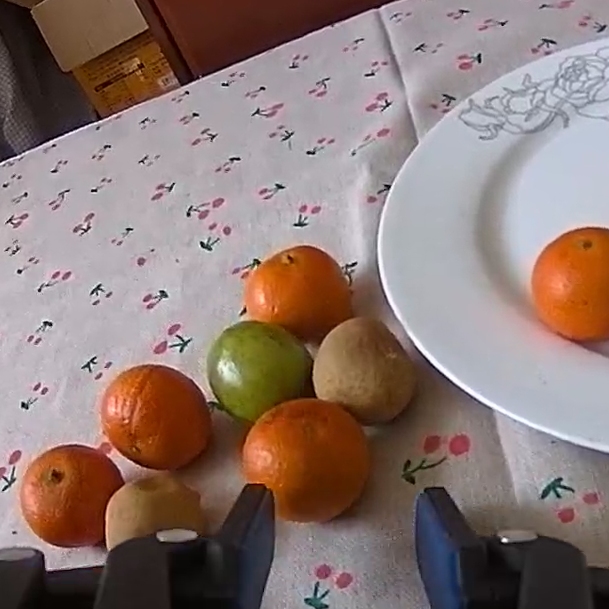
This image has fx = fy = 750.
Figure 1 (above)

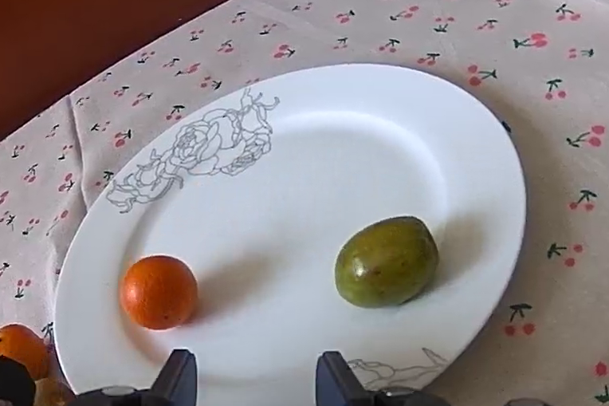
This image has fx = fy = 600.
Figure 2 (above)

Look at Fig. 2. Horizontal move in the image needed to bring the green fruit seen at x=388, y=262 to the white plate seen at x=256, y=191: left.
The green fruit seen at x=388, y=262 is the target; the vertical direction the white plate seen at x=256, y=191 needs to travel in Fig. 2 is down.
